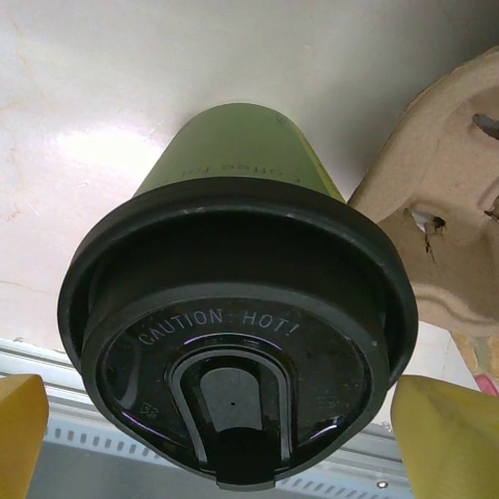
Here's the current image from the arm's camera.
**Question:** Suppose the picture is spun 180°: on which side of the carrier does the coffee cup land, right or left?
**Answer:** Right

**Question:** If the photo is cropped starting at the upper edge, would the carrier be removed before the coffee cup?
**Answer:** Yes

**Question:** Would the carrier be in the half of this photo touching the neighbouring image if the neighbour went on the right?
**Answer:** Yes

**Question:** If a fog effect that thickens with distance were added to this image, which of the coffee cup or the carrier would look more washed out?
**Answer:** The carrier

